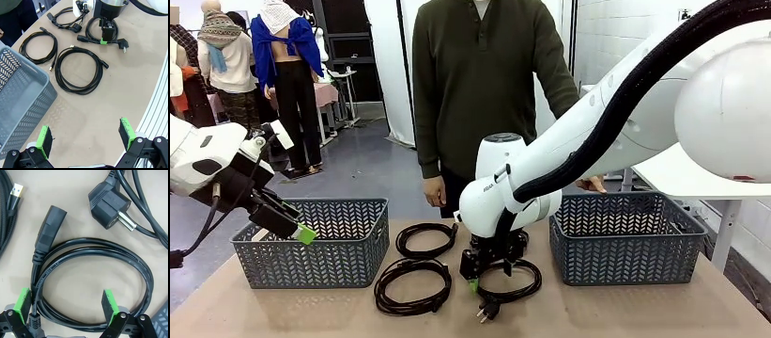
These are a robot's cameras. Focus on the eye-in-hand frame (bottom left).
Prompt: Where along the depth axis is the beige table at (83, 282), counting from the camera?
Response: 15.5 cm

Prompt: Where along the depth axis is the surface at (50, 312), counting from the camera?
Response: 15.3 cm

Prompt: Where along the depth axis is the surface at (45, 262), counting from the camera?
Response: 14.2 cm

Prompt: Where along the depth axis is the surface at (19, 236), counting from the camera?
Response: 13.3 cm

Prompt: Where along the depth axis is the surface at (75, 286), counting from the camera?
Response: 15.5 cm

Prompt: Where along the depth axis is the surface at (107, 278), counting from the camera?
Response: 15.6 cm

